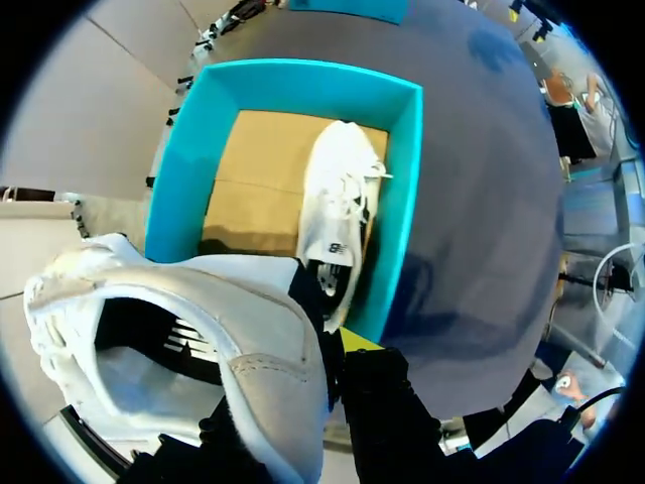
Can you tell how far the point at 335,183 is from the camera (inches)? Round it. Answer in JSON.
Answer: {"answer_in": 10}
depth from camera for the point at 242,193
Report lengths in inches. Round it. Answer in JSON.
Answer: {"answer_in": 13}
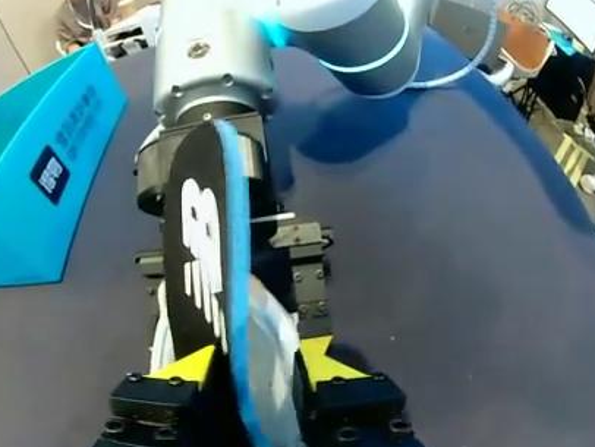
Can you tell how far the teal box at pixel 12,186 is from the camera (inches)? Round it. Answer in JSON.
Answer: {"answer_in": 8}
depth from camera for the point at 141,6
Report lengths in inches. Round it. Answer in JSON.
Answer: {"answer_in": 57}
